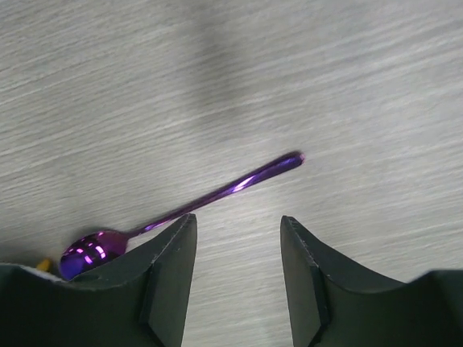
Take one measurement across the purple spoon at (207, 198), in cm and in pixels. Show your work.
Actual span ≈ 20.3 cm
Endpoints: (60, 265), (303, 155)
Span in the image = sqrt((303 - 60)^2 + (265 - 155)^2) = 267 px
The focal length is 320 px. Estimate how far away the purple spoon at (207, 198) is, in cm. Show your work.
Distance from the camera = focal length * actual span / span in the image = 320 * 20.3 / 267 = 24.3 cm
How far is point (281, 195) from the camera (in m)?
0.237
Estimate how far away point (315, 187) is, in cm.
23.3
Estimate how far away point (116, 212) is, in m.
0.247
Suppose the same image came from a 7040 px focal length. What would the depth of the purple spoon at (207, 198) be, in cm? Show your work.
Distance from the camera = focal length * actual span / span in the image = 7040 * 20.3 / 267 = 535.3 cm
